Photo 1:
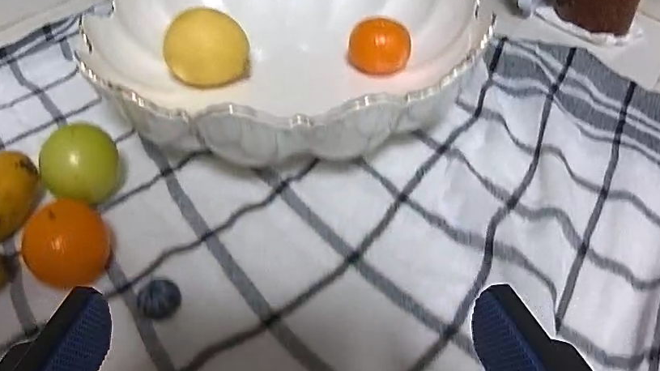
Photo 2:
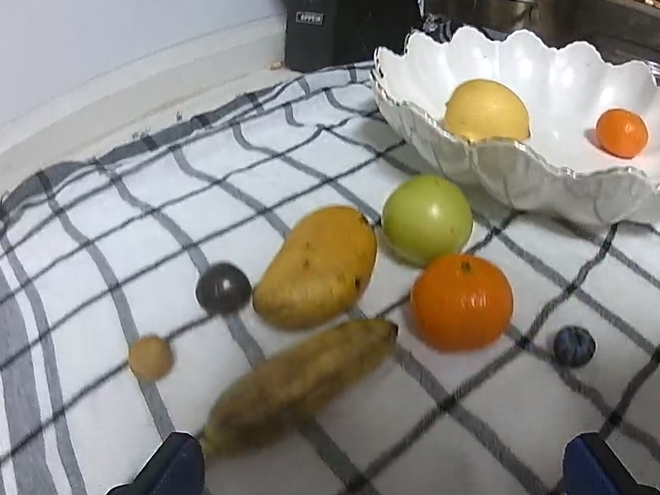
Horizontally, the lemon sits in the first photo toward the left.
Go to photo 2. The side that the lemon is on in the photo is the right.
